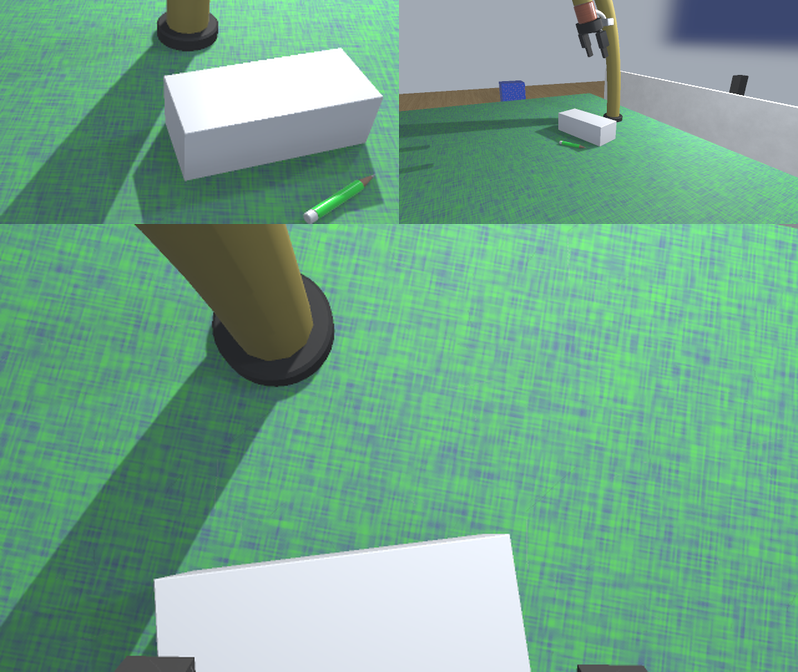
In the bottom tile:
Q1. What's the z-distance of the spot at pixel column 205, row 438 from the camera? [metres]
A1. 0.390

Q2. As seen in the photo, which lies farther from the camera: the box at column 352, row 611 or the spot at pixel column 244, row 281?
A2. box at column 352, row 611

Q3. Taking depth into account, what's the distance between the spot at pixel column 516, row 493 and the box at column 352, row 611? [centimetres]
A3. 16.0

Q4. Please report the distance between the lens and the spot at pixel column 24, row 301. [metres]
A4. 0.400

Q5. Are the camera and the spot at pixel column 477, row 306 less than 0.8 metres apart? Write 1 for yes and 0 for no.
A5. 1

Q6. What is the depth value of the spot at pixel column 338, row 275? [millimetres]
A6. 416

